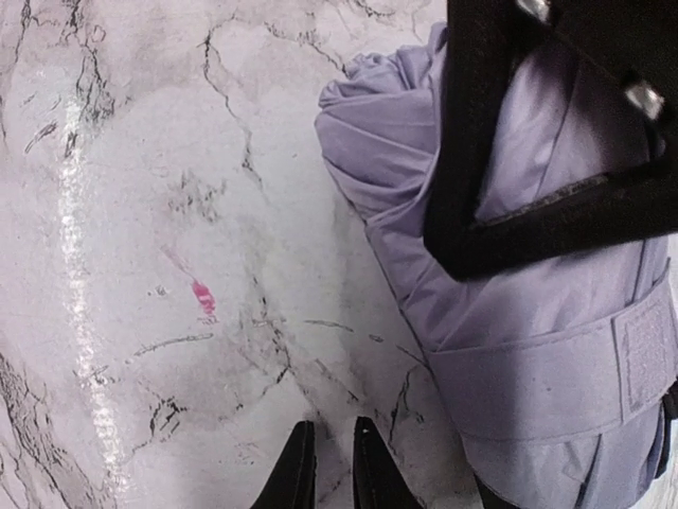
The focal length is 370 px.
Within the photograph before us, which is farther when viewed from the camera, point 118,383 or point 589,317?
point 118,383

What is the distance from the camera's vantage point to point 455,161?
7.1 centimetres

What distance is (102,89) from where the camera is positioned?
0.284ft

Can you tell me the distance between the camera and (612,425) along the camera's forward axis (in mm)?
59

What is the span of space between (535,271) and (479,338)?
21 millimetres

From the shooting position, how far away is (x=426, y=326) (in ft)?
0.308

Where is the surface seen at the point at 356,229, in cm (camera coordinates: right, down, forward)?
(0.8, -0.7, 10.7)

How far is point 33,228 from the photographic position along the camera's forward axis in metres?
0.079

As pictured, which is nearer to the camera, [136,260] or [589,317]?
[589,317]

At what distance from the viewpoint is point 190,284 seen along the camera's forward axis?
0.092 metres

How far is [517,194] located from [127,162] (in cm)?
9.7

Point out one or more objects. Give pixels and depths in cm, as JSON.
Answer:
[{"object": "fabric", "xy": [551, 318], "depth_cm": 6.6}]

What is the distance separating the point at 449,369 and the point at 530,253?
39 millimetres

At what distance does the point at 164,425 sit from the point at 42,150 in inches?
3.40

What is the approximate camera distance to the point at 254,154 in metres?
0.099

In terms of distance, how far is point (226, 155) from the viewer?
9.7 centimetres

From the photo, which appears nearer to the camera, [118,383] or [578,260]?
[578,260]

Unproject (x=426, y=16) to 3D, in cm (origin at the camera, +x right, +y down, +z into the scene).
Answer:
(3.9, -9.5, 12.3)
